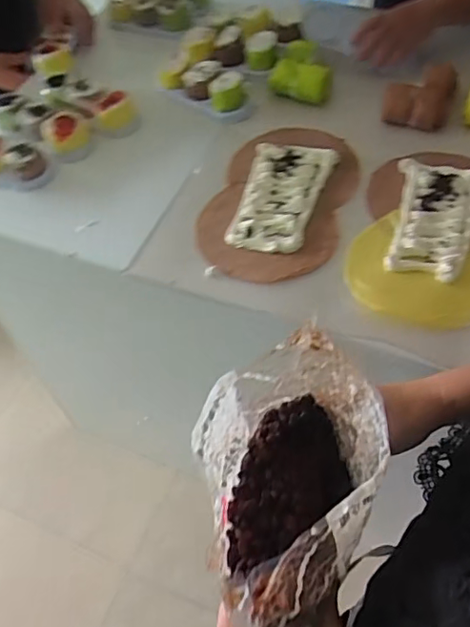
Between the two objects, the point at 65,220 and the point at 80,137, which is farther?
the point at 80,137

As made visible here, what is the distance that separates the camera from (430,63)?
1.116 meters

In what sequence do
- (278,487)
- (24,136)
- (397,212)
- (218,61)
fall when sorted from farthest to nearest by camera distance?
(218,61)
(24,136)
(397,212)
(278,487)

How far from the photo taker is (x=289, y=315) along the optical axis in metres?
0.766

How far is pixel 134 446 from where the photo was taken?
1656 mm

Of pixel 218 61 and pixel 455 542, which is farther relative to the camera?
pixel 218 61

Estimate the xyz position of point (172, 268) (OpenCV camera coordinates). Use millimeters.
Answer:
(-91, -64, 806)

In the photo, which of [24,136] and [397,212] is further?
[24,136]

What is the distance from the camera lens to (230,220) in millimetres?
872

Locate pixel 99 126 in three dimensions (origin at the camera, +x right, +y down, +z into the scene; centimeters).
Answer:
(-24.4, -33.5, 102.0)

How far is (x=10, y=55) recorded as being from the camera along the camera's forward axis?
1148 mm

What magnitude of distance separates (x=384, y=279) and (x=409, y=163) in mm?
249

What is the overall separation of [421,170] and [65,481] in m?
1.303

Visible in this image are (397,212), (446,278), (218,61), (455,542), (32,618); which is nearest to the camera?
(455,542)

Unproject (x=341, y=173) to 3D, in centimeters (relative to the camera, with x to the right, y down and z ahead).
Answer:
(17.1, -22.4, 91.9)

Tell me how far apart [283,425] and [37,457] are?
1.424m

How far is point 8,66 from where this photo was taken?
3.839 ft

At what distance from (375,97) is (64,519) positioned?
1.376 metres

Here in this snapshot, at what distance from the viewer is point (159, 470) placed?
65.32 inches

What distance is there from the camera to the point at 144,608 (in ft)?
4.554

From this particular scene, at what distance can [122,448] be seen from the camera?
165.2cm

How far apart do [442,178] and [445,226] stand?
3.79 inches

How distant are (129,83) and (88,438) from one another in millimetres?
988
